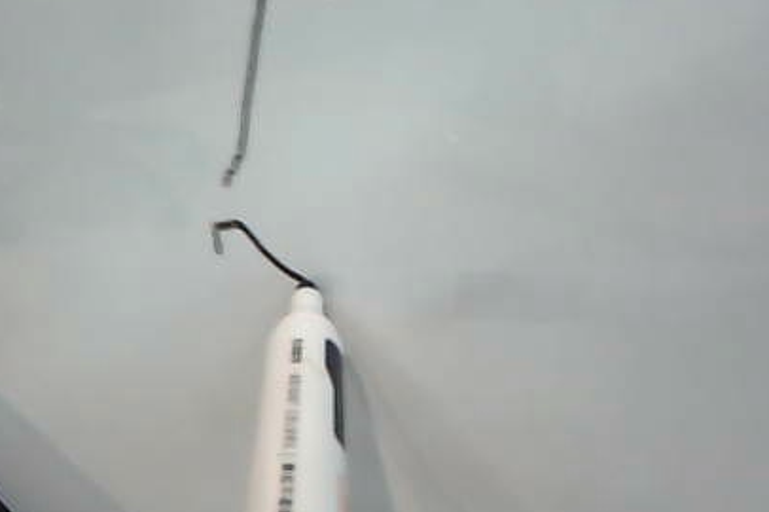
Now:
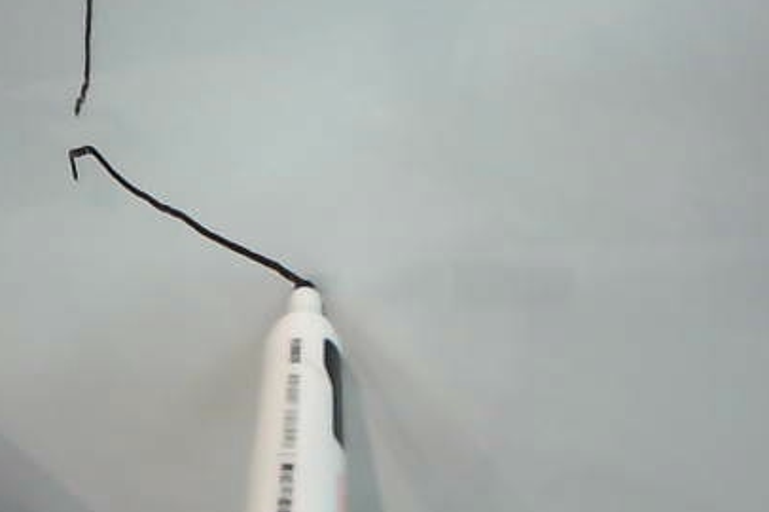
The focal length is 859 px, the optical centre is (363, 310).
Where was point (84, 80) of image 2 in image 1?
[236, 150]
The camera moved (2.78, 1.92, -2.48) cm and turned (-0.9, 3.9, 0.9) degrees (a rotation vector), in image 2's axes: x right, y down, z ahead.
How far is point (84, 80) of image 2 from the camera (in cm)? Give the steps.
In image 1: (236, 150)
Lens distortion: small
Corrected for the turn = (236, 150) rotated by (0.9, -3.9, -0.9) degrees = (172, 136)
Shift in x = 172 − 84 = 88 px
Pixels from centre = 172 − 363 = -191 px
Depth = (focal length × move right − pixels from centre × move ahead) ÷ shift = (859 × 2.78 − (-191) × (-2.48)) ÷ 88 = (2388.02 − 473.68) ÷ 88 = 1914.34 ÷ 88 = 21.8 cm
